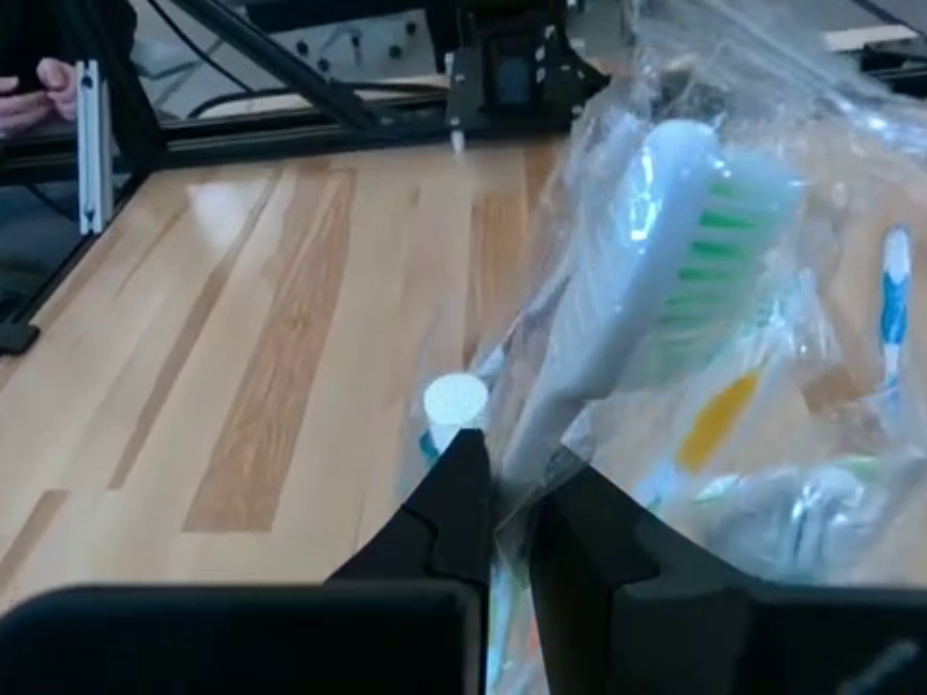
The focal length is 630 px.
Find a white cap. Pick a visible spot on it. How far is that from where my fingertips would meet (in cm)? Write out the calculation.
Where the fingertips would meet: pixel (508, 456), depth ≈ 10.9 cm
White cap: pixel (456, 394), depth ≈ 21.3 cm
Forward = object depth - fingertip depth = 21.3 - 10.9 = 10.4 cm
Right of the fingertips ≈ -0.7 cm
Down from the fingertips ≈ -0.3 cm
Total distance = √(forward² + right² + down²) = √(10.4² + (-0.7)² + (-0.3)²) = 10.4 cm
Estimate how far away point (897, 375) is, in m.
0.313
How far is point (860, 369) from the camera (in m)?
0.319
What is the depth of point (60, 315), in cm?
44.3
